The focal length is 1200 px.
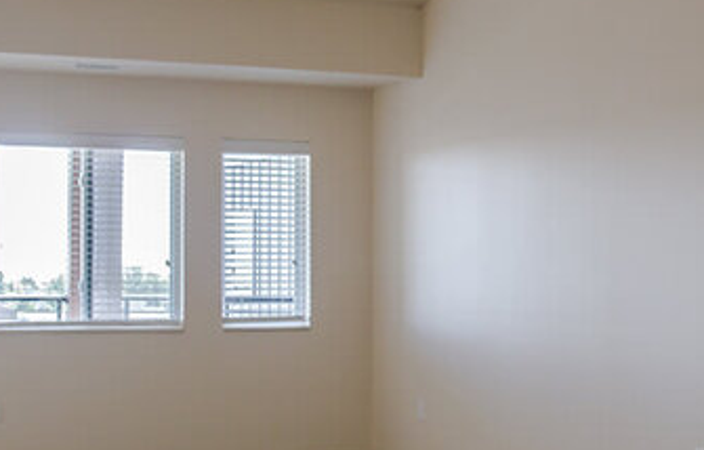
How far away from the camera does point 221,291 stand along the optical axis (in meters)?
7.68

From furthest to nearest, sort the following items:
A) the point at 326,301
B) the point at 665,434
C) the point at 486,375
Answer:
the point at 326,301 > the point at 486,375 > the point at 665,434

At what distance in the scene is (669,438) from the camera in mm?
5226

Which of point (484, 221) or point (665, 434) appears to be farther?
point (484, 221)

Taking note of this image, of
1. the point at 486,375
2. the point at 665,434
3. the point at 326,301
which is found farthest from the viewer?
the point at 326,301

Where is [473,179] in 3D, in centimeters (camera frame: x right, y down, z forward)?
(69, -26, 681)

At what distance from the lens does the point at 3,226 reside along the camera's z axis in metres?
7.40

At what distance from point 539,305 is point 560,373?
1.25ft

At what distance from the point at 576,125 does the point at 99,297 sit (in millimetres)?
3281

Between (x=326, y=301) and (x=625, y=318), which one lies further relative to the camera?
(x=326, y=301)

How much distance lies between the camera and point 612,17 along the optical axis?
18.6 feet

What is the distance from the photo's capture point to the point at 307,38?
7.31m

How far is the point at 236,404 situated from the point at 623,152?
3.24 metres

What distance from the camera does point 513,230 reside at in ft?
21.0

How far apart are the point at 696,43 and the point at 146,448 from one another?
4231 millimetres

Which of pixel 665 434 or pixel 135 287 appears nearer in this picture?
pixel 665 434

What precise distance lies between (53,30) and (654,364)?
3826 millimetres

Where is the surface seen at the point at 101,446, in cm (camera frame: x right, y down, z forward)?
(-154, 137, 741)

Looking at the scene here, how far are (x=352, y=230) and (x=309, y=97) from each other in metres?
0.91

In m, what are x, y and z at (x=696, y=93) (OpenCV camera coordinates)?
(1.49, -0.57, 5.13)

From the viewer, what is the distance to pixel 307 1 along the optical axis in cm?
733

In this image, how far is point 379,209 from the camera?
25.9 ft

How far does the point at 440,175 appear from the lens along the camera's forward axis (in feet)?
23.5
